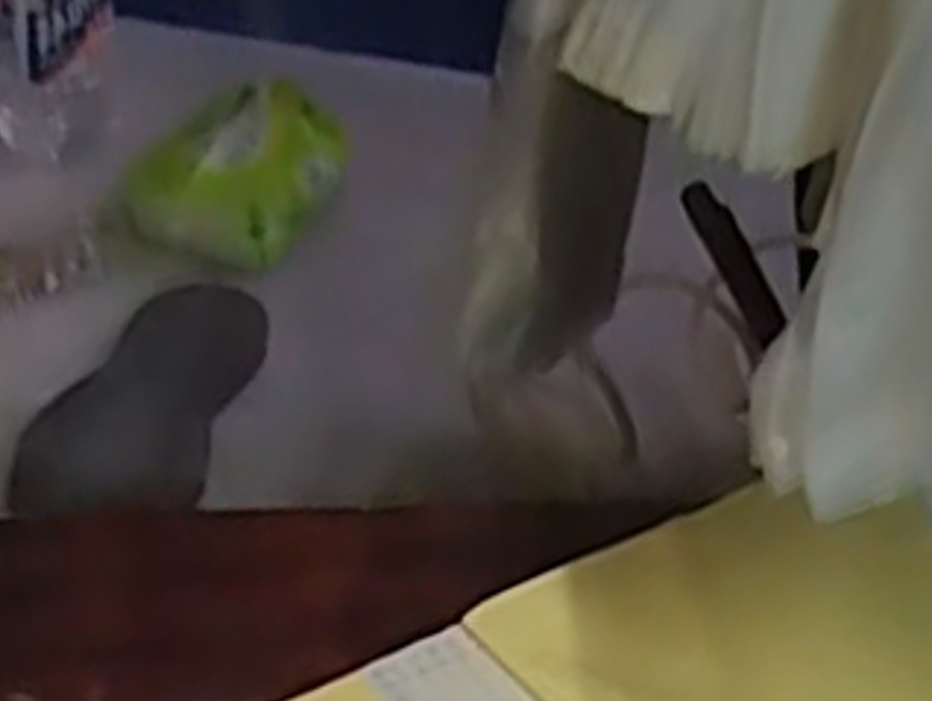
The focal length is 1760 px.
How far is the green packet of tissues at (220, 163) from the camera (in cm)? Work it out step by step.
Edges: (305, 91), (155, 242)
Actual size ≈ 15.0 cm
Size in pixels = sqrt((305 - 155)^2 + (242 - 91)^2) = 213 px
Distance = focal length * actual size / size in pixels = 1760 * 15.0 / 213 = 123.9 cm
